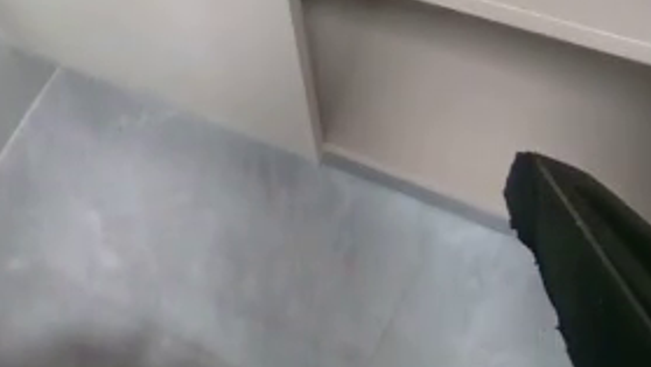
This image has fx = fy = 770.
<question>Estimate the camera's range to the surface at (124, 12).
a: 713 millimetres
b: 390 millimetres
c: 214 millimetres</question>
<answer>a</answer>
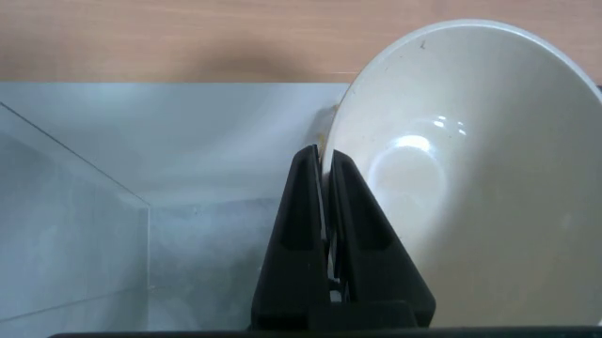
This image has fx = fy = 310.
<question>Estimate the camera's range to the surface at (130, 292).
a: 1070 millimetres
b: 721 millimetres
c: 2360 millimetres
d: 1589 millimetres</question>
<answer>b</answer>
